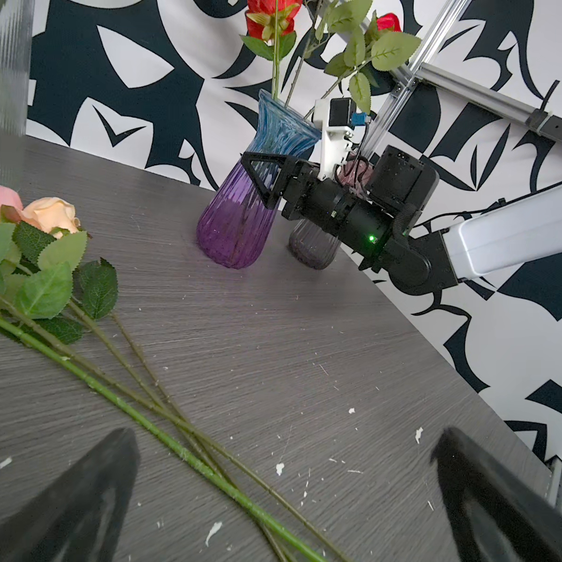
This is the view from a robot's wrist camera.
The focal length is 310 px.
[request] If a tool sits on the right side of the vase at (x=235, y=221) in the camera's view and pushes it sideways, will the vase at (x=235, y=221) move away from the gripper?
[reply] Yes
[request] Suppose a depth sensor read the green rose stem at (x=260, y=513) as exactly as far away as the vase at (x=235, y=221), and the reading for the vase at (x=235, y=221) was accurate. Was the reading for the green rose stem at (x=260, y=513) too high or too low?
[reply] Too high
